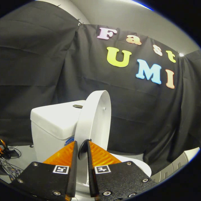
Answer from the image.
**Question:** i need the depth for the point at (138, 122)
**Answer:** Approx. 109.7 centimeters.

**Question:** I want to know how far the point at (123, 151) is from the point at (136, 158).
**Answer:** Approx. 25.5 centimeters.

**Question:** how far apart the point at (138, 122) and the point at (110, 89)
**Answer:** Approx. 61.0 centimeters.

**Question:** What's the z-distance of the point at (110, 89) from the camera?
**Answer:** Approx. 109.8 centimeters.

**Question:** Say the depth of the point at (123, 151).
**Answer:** Approx. 113.7 centimeters.

